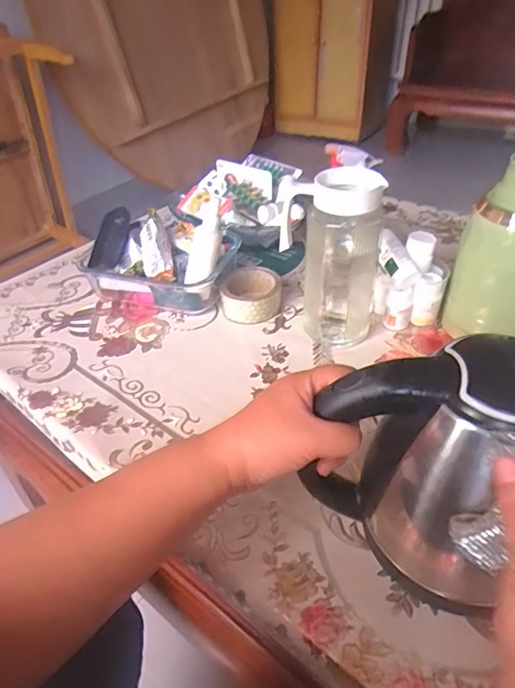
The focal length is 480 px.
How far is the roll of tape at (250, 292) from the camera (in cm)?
68.4
